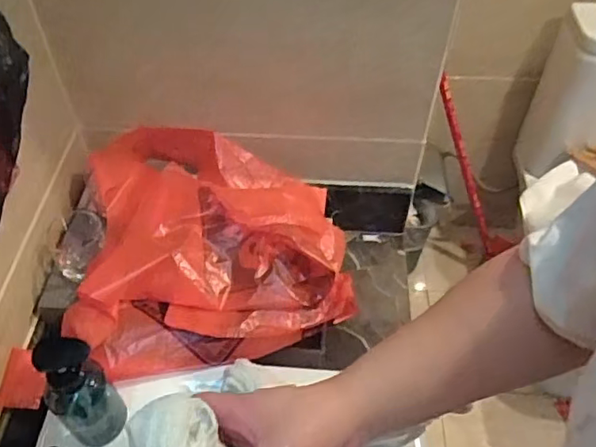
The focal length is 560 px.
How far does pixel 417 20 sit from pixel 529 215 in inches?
28.57

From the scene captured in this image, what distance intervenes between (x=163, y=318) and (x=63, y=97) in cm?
35.3

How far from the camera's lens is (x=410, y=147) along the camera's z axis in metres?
0.854

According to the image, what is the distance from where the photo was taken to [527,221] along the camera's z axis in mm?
1279

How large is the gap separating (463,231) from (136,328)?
1.403 metres

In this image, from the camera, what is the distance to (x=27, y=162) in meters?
0.718

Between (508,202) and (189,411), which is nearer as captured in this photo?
(189,411)

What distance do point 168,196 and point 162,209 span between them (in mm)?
21

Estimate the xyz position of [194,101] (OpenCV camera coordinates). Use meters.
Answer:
(-0.156, -0.184, 0.837)

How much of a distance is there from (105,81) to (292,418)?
0.583 meters

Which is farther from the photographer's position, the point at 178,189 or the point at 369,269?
the point at 369,269

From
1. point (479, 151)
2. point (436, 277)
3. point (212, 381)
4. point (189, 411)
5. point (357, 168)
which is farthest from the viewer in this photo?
point (436, 277)

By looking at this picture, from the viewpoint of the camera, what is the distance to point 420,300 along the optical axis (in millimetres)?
1771

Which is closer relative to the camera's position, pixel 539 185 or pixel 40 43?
pixel 40 43

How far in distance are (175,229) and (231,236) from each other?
0.075 m

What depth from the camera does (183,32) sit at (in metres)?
0.725

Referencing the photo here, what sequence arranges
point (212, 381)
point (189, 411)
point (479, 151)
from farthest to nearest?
point (479, 151) → point (212, 381) → point (189, 411)

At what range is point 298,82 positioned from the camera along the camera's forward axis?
78.7 cm

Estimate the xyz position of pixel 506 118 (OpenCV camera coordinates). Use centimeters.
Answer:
(55.1, -27.9, 152.4)

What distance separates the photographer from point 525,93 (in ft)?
4.829

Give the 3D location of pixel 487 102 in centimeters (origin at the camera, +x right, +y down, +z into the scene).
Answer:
(48.7, -31.1, 147.2)

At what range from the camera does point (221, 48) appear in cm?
74.5

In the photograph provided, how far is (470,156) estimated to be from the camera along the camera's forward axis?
5.231ft
